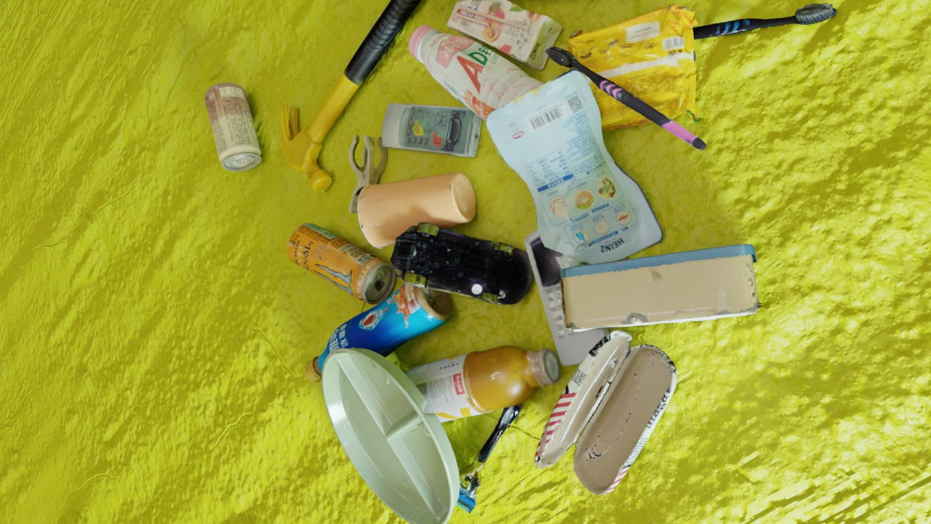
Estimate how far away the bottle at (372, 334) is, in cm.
81.2
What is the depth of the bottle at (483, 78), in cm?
74.3
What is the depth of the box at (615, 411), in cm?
64.8
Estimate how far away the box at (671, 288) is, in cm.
60.7
